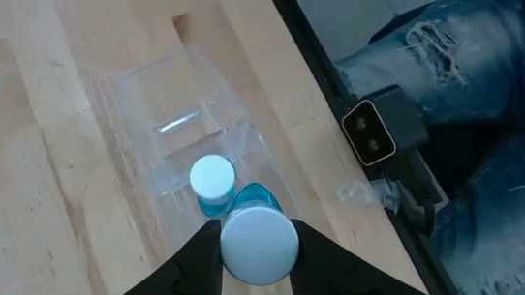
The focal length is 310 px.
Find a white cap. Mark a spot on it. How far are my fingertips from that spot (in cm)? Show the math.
Where the fingertips would meet: at (251, 231), depth ~ 11.0 cm
White cap: at (260, 241), depth ~ 8.7 cm
Forward = object depth - fingertip depth = 8.7 - 11.0 = -2.3 cm
Right of the fingertips ~ 0.0 cm
Down from the fingertips ~ -0.1 cm
Total distance = sqrt(forward**2 + right**2 + down**2) = sqrt((-2.3)**2 + 0.0**2 + (-0.1)**2) = 2.3 cm
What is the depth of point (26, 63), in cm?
26.9
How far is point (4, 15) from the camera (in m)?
0.278
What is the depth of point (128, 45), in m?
0.271
